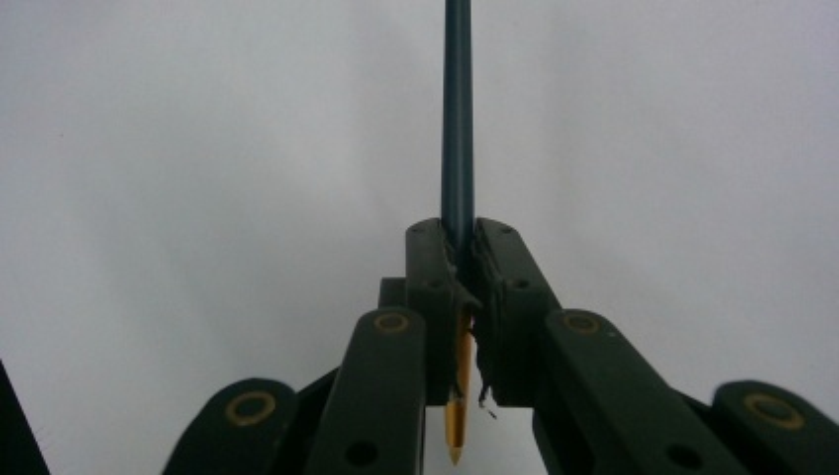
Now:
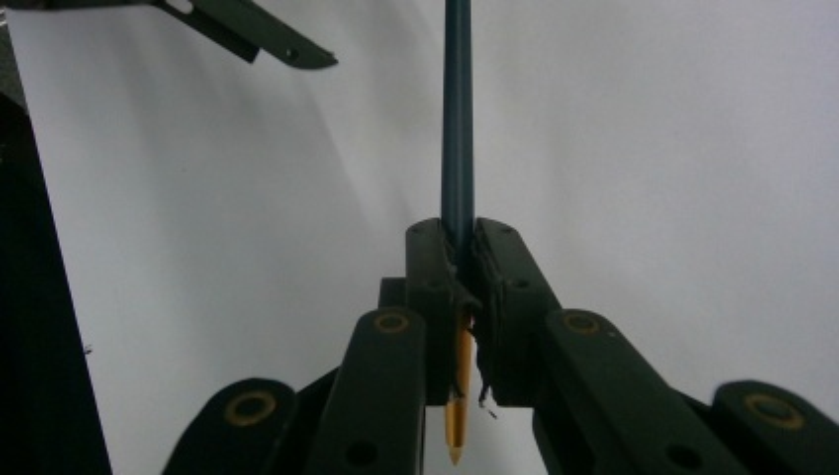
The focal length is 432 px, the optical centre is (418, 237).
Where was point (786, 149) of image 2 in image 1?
[611, 22]
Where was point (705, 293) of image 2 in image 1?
[559, 161]
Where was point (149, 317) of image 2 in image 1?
[48, 280]
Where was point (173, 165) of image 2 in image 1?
[49, 132]
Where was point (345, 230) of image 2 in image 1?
[226, 164]
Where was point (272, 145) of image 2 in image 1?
[144, 98]
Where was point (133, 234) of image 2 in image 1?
[19, 205]
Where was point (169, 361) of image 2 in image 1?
[74, 317]
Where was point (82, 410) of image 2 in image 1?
out of view
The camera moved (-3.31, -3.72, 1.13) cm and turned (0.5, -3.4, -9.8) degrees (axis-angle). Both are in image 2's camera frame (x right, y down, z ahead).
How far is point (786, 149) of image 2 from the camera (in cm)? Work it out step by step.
In image 1: (611, 22)
Lens distortion: small
Corrected for the turn = (611, 22) rotated by (-0.5, 3.4, 9.8) degrees = (677, 59)
Shift in x = 677 - 786 = -109 px
Pixels from centre = 677 - 418 = 259 px
Depth = (focal length · move right - pixels from centre · move ahead) / shift = (432 · (-3.31) - 259 · 1.13) / (-109) = (-1429.92 - 292.67) / (-109) = -1722.59 / (-109) = 15.8 cm
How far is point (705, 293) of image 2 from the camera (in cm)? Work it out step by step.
In image 1: (559, 161)
Lens distortion: small
Corrected for the turn = (559, 161) rotated by (-0.5, 3.4, 9.8) degrees = (599, 191)
Shift in x = 599 - 705 = -106 px
Pixels from centre = 599 - 418 = 181 px
Depth = (focal length · move right - pixels from centre · move ahead) / shift = (432 · (-3.31) - 181 · 1.13) / (-106) = (-1429.92 - 204.53) / (-106) = -1634.45 / (-106) = 15.4 cm
